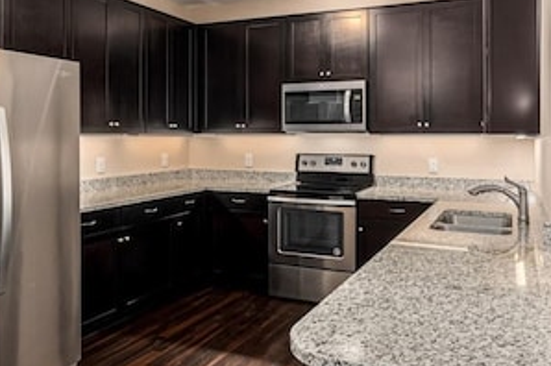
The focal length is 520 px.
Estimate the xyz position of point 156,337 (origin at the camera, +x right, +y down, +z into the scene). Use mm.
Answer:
(-786, 1012, 3656)

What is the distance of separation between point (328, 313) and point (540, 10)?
6.09 feet

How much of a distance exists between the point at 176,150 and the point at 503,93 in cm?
355

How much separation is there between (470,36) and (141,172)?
3.08 meters

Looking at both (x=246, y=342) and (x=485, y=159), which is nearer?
(x=246, y=342)

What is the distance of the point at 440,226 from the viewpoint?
2.72 m

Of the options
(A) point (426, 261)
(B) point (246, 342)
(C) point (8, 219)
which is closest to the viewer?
(A) point (426, 261)

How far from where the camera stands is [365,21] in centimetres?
426

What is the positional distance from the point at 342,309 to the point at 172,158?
4.09m

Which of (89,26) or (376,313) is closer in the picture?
(376,313)

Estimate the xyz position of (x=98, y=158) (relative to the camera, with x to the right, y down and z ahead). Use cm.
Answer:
(-142, -22, 430)

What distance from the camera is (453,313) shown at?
1346 millimetres

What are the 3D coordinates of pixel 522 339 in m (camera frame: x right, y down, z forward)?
(0.55, 0.34, 1.17)

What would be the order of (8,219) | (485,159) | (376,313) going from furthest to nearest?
(485,159) → (8,219) → (376,313)

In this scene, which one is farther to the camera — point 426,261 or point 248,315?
point 248,315

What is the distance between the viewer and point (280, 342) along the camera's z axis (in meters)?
3.54

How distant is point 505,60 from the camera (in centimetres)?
244

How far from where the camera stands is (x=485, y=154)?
420cm

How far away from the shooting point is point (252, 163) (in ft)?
17.0

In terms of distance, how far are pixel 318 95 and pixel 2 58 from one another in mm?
2545

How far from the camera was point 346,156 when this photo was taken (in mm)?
4679

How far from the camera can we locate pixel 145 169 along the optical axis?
4.87 m

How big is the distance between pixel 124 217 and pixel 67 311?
3.14 ft
